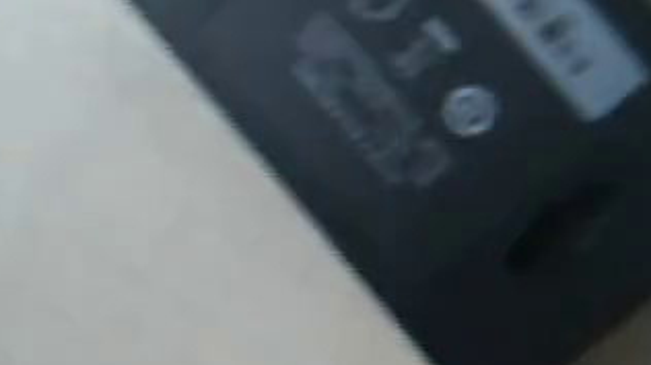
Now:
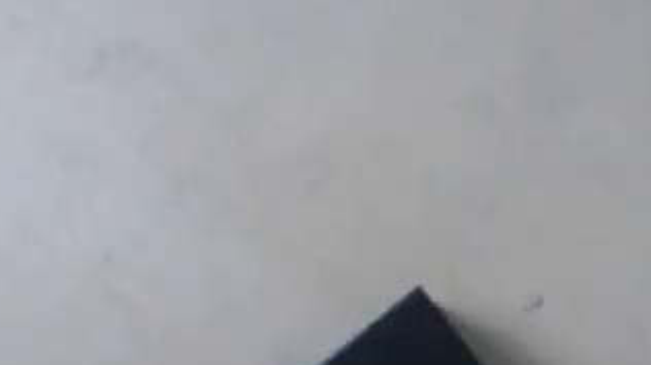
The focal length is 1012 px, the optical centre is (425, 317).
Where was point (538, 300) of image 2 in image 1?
out of view
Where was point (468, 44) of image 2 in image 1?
out of view
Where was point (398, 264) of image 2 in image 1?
out of view
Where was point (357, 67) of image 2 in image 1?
out of view
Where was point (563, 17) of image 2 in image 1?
out of view
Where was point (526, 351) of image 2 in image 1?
out of view
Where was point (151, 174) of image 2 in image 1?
out of view
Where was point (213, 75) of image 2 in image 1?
out of view
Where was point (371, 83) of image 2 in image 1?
out of view
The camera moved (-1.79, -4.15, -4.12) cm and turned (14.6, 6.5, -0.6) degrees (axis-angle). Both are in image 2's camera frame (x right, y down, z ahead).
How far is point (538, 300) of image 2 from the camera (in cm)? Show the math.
In image 1: out of view, so can't triangulate
Estimated depth ~ 20.2 cm
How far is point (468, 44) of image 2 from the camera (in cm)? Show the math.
In image 1: out of view, so can't triangulate
Estimated depth ~ 21.1 cm
